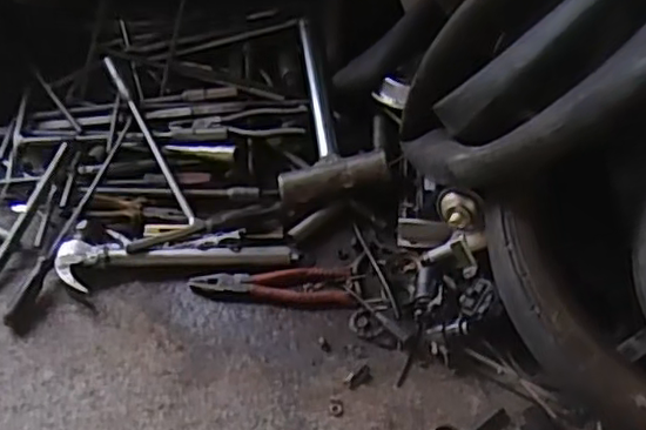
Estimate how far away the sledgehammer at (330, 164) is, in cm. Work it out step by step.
Edge pixels: (302, 18), (366, 187)
True size across the view ≈ 25.6 cm
Size in the image = √((366 − 302)² + (187 − 18)²) = 181 px
Focal length ≈ 730 px
Depth = focal length × true size ÷ size in the image = 730 × 25.6 ÷ 181 = 103.2 cm
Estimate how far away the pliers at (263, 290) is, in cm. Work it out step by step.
Edge pixels: (188, 280), (349, 280)
True size across the view ≈ 19.7 cm
Size in the image = 349 − 188 = 161 px
Depth = focal length × true size ÷ size in the image = 730 × 19.7 ÷ 161 = 89.3 cm
